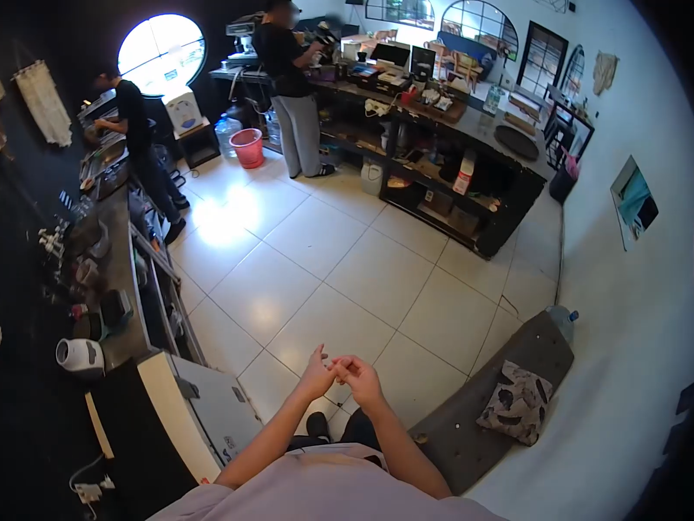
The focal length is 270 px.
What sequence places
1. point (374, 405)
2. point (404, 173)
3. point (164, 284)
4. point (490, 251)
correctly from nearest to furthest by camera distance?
point (374, 405) → point (164, 284) → point (490, 251) → point (404, 173)

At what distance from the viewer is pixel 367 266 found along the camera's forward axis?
181.6 centimetres

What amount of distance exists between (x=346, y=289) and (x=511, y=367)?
111.4 cm

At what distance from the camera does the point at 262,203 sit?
208.9 cm

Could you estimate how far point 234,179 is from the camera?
7.359 ft

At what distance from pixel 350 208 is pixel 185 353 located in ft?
5.01

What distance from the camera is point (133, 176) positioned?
1.66 metres

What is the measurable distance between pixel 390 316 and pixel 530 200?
115.5 centimetres

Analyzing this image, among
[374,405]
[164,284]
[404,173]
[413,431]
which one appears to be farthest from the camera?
[404,173]

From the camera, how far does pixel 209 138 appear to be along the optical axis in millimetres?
2318

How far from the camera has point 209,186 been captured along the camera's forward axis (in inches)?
86.00

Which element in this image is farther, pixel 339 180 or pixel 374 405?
pixel 339 180

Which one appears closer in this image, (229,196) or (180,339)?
(180,339)

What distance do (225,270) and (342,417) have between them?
125.2 cm

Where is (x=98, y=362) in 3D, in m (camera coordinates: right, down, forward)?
(-0.967, 0.426, 0.649)

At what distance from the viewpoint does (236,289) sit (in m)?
1.66

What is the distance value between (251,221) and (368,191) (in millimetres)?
959

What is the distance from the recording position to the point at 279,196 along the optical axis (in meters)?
2.12

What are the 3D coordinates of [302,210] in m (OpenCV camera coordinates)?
(-0.338, -0.383, 2.014)

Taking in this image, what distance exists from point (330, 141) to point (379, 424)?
6.991 ft

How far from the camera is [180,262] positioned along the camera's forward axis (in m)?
1.76

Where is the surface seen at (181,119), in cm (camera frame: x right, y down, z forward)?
(-146.2, -130.1, 181.9)

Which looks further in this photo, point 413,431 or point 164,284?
point 164,284
